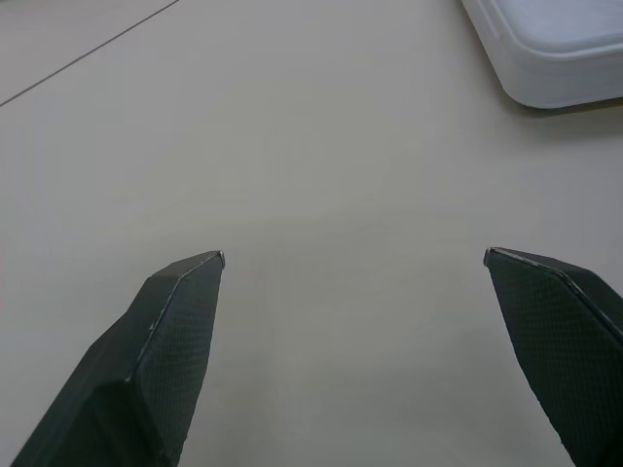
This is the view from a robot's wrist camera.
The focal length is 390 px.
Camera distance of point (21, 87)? About 233 millimeters
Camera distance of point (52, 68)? About 237 millimeters
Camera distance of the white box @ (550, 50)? About 122 millimeters
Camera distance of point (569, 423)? About 68 millimeters
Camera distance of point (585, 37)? About 119 millimeters
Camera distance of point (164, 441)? About 62 millimeters
